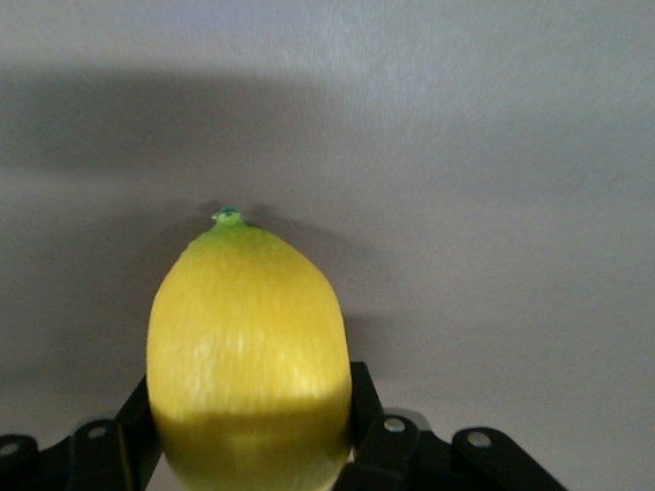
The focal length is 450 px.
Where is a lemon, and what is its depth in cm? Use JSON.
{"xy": [248, 362], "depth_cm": 11.1}
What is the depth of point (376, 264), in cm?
16.4
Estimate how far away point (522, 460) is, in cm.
9.7
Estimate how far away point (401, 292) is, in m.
0.17
